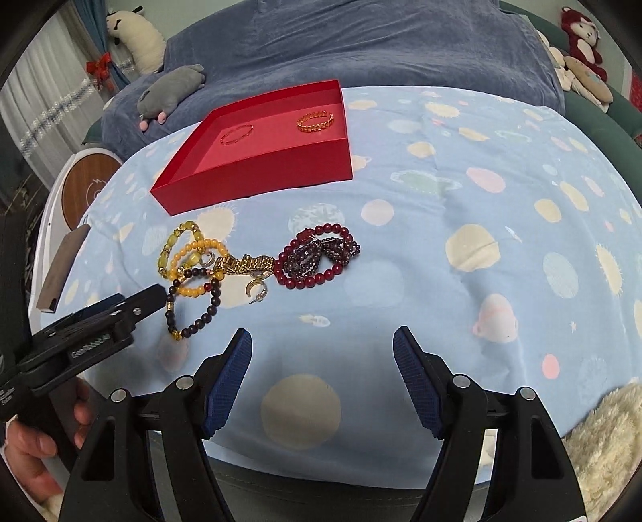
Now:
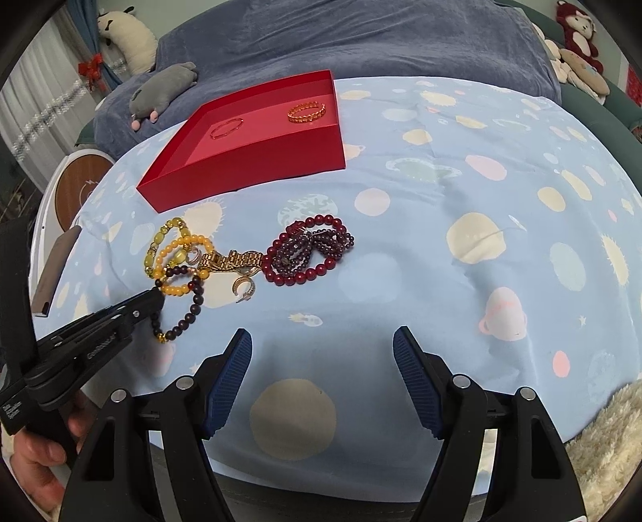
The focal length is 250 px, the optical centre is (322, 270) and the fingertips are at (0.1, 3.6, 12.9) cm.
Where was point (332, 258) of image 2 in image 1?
[340, 264]
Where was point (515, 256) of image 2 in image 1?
[509, 265]
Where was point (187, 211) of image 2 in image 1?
[199, 216]
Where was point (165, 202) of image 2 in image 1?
[178, 206]
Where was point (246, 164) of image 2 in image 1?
[258, 172]
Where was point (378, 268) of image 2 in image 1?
[381, 275]
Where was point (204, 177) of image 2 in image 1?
[216, 183]
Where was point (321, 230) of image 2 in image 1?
[329, 238]
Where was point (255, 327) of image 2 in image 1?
[266, 326]
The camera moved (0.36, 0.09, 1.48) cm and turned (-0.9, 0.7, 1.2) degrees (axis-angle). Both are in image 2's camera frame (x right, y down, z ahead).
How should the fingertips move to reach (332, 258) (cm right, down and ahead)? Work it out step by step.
Same point in image 1: (340, 264)
Lens distortion: small
With the camera's turn undone = (340, 264) rotated by (0.9, -0.7, -1.2) degrees = (337, 260)
Shift in x = 337 - 332 = 5 px, too small to triangulate
Depth: about 17.4 cm
Right of the camera = (x - centre x) * depth / focal length = (332 - 322) * 17.4 / 250 = 0.7 cm
Down from the camera = (y - centre y) * depth / focal length = (258 - 270) * 17.4 / 250 = -0.8 cm
Offset = (right, down, depth) - fingertips = (0.7, -0.8, 17.4) - (0.1, 3.6, 12.9) = (0.6, -4.4, 4.5) cm
Between the fingers? no
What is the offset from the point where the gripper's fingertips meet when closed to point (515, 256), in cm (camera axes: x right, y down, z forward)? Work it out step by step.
Same point in image 1: (509, 265)
Lens distortion: too large to triangulate
Depth: about 13.9 cm
Right of the camera: about 13.9 cm
Down from the camera: about -1.0 cm
Offset = (right, down, depth) - fingertips = (13.9, -1.0, 13.9) - (0.1, 3.6, 12.9) = (13.8, -4.6, 1.0) cm
Between the fingers? no
